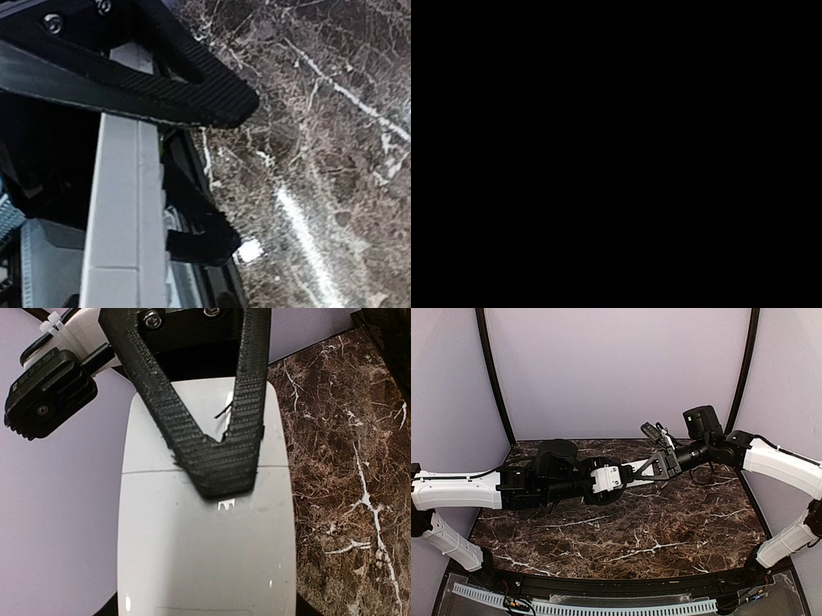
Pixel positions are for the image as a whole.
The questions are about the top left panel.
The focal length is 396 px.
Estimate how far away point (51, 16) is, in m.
0.115
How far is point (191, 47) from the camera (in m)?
0.117
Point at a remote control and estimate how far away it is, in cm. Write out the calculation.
Pixel: (120, 226)
Edges: (85, 249), (164, 249)
Size in pixels = 164 - 85 = 79 px
True size ≈ 1.5 cm
Depth = focal length * true size / size in pixels = 396 * 1.5 / 79 = 7.5 cm
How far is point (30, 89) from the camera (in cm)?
11.2
